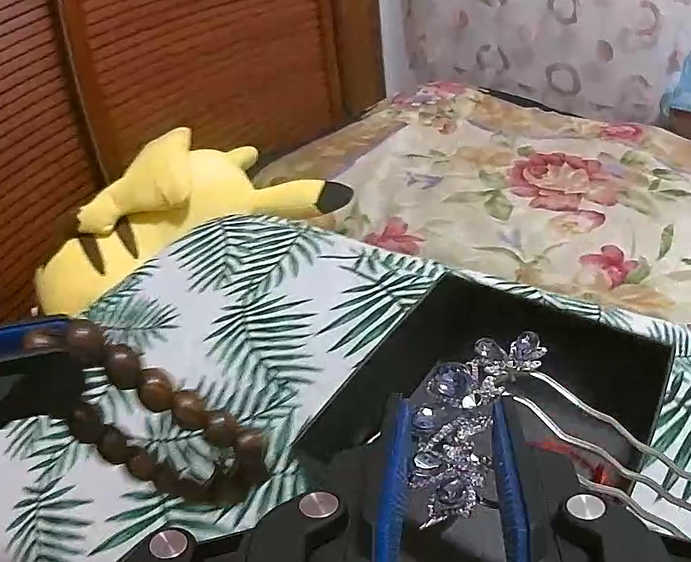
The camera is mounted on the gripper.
**What is the depth value of the spot at pixel x=512, y=495? Tell me briefly.**
It's roughly 81 mm from the lens.

**In terms of distance to the camera, which is greater: the spot at pixel x=398, y=22 or the spot at pixel x=143, y=75? Tell me briefly.**
That's the spot at pixel x=398, y=22.

**Can you tell how far the spot at pixel x=498, y=81 is from the camera? Tell me briefly.**
Maybe 1989 mm.

**Where along the depth axis is the spot at pixel x=56, y=183, counting from the camera? Tell me briefly.**
Looks like 856 mm.

**Looking at this photo, what's the depth of the spot at pixel x=555, y=53? Tell me briefly.**
It's roughly 1740 mm from the lens.

**Please estimate how far the spot at pixel x=56, y=183 lies from the spot at pixel x=555, y=53. Tell me briefly.**
That's roughly 1829 mm.

